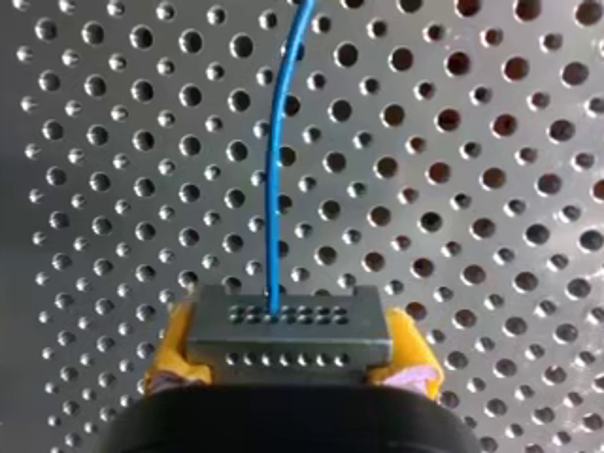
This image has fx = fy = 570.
Could you check if the point at (31, 248) is closer to the camera than 18 centimetres?
(A) No
(B) Yes
A
I want to know how far the point at (510, 355) is from the camera.
(A) 12.7 centimetres
(B) 24.2 centimetres
(C) 6.7 centimetres
B
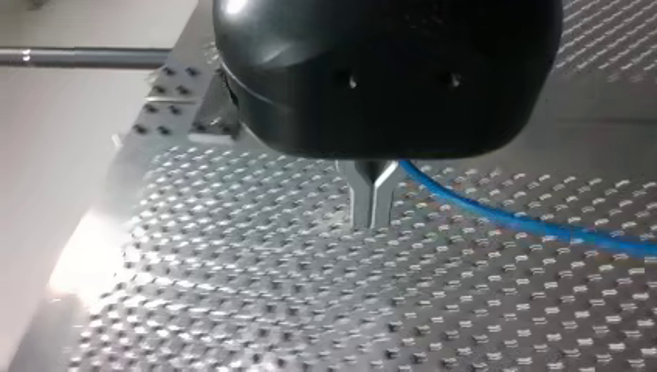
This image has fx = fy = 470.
Could you check if the point at (217, 140) is closer to the camera than 30 centimetres?
(A) No
(B) Yes
A
I want to know how far the point at (462, 219) is from the camera.
(A) 17.6 centimetres
(B) 26.4 centimetres
(C) 39.7 centimetres
C
